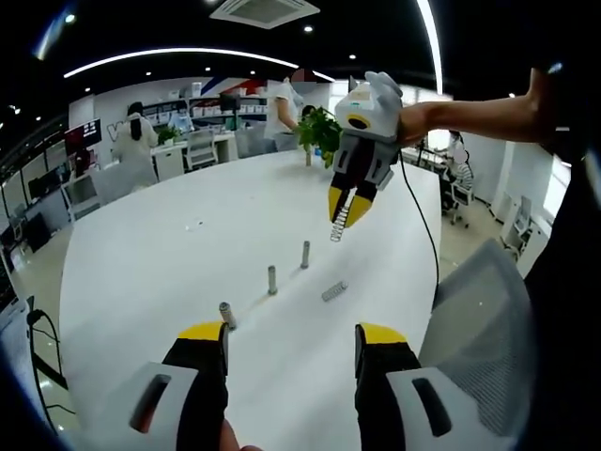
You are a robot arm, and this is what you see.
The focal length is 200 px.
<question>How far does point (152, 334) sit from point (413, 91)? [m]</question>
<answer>6.558</answer>
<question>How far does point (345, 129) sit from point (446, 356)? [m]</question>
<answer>0.389</answer>
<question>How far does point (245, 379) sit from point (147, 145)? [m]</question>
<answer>2.570</answer>
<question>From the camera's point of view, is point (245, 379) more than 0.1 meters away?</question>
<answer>yes</answer>
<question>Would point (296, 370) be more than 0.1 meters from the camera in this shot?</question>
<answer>yes</answer>
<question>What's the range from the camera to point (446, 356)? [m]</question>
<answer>0.211</answer>
